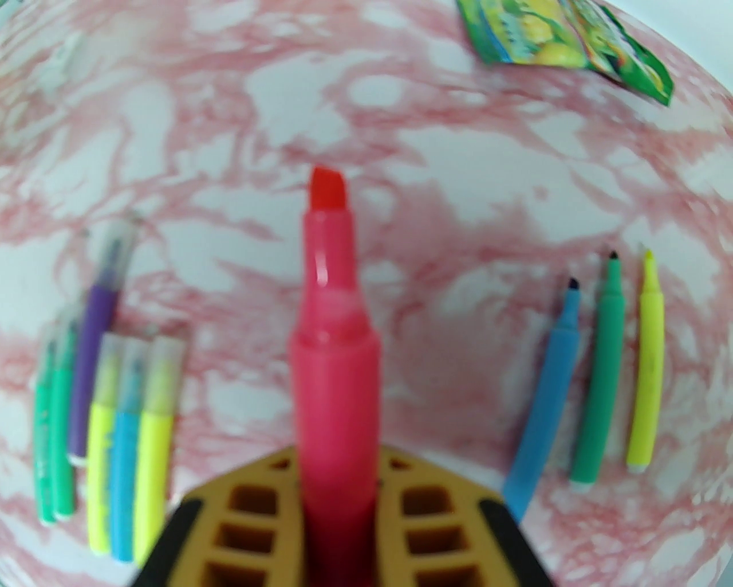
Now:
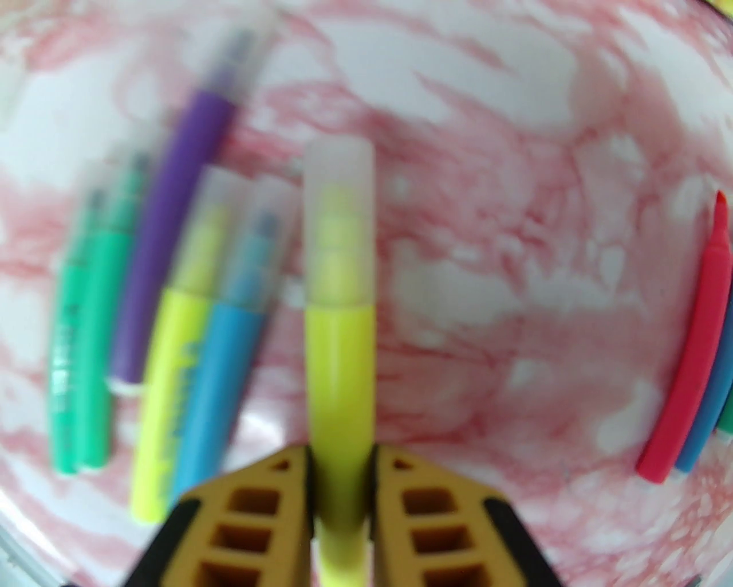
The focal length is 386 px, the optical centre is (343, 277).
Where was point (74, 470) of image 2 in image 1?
[52, 517]
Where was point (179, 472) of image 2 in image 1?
[112, 513]
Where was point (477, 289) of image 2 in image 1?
[260, 397]
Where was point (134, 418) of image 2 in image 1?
[85, 481]
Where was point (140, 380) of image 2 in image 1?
[85, 455]
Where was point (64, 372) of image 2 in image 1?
[42, 453]
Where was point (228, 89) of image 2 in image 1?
[110, 283]
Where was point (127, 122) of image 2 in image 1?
[63, 296]
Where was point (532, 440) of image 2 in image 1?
hidden
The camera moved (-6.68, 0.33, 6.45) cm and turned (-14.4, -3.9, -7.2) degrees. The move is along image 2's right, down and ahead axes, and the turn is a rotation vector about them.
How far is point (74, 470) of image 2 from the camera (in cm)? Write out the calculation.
Same point in image 1: (52, 517)
Lens distortion: too large to triangulate
Depth by eye ≈ 11.0 cm
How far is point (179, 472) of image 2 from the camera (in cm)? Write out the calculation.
Same point in image 1: (112, 513)
Lens distortion: too large to triangulate
Depth by eye ≈ 10.2 cm
